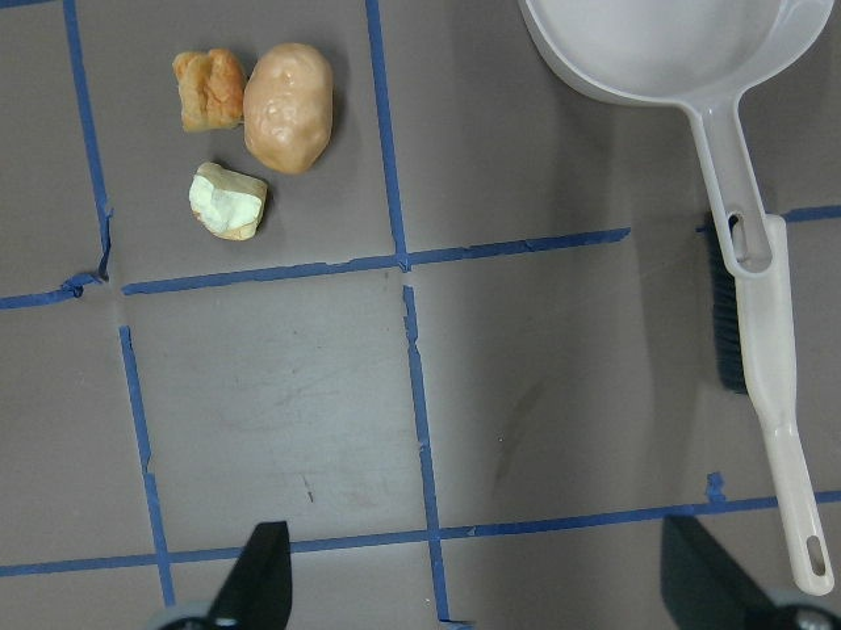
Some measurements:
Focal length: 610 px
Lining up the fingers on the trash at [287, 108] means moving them 11.2 cm to the left and 17.4 cm up.
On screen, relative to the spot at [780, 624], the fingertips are higher.
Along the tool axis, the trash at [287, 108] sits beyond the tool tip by 29.1 cm.
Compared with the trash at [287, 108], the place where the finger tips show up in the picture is lower.
